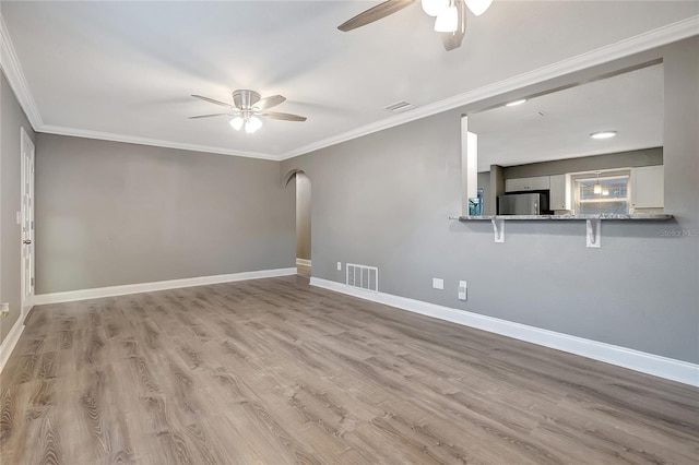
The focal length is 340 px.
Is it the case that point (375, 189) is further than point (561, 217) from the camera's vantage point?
Yes

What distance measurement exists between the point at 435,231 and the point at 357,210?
1496 mm

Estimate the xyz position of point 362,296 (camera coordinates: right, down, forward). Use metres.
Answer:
(0.19, 0.95, 5.07)

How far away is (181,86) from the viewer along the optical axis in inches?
130

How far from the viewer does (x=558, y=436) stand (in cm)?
181

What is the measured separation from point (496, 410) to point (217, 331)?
8.81ft

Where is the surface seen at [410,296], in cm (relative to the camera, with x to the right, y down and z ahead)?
(78, 82, 436)

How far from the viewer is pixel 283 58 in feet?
9.13

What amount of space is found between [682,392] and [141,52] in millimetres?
4561

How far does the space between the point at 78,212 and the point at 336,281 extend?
3981 mm

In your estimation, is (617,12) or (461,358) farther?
(461,358)

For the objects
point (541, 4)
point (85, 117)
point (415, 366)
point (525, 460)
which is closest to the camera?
point (525, 460)

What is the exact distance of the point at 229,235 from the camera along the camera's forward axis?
6426 millimetres

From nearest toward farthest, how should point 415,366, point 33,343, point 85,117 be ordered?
1. point 415,366
2. point 33,343
3. point 85,117

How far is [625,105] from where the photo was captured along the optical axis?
389cm

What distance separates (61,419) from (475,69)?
3854 millimetres

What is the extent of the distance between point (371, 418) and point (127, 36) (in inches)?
119

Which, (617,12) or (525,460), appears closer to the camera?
(525,460)

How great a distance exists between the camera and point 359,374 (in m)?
2.52

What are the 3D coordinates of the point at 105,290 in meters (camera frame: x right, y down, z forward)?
(-3.71, 0.89, 5.18)

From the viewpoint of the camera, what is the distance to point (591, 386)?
2.34 meters

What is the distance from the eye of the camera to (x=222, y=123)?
4.66 metres

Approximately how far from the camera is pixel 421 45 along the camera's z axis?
8.45 ft
